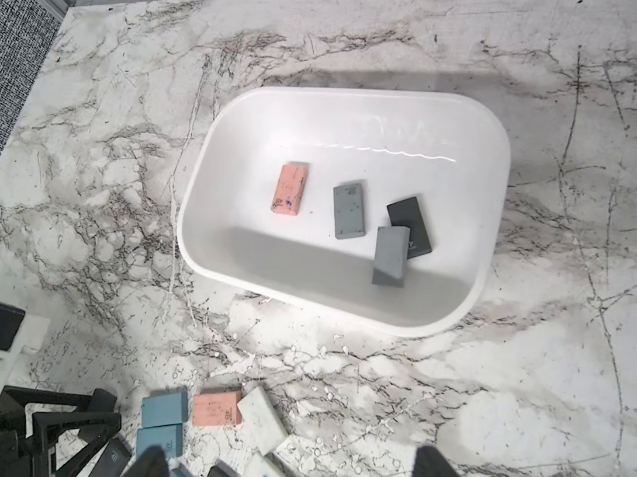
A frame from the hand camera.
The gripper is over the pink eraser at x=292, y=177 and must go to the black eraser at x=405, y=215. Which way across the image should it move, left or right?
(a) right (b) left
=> a
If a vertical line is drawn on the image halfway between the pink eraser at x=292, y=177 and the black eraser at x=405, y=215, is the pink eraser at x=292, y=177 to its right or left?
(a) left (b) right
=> a
